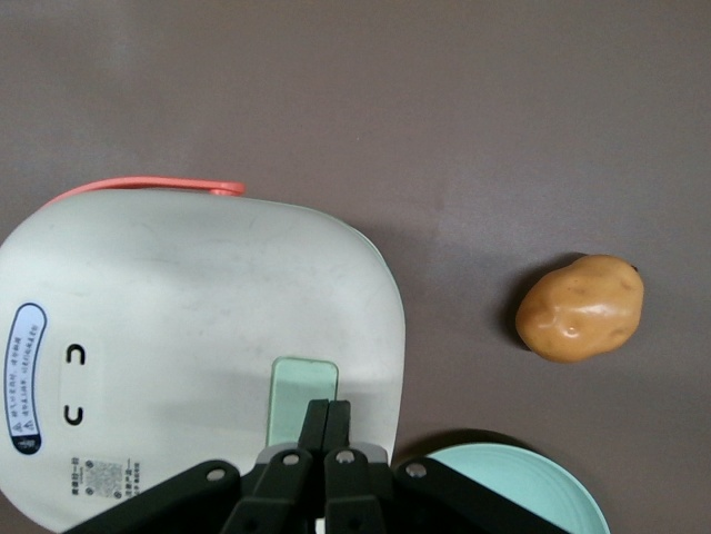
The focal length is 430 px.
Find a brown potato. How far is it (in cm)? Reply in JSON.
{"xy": [580, 307], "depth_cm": 28.9}
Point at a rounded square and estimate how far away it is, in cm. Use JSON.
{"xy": [303, 388], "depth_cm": 16.7}
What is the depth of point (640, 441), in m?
0.345
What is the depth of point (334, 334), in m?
0.166
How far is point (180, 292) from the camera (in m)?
0.167
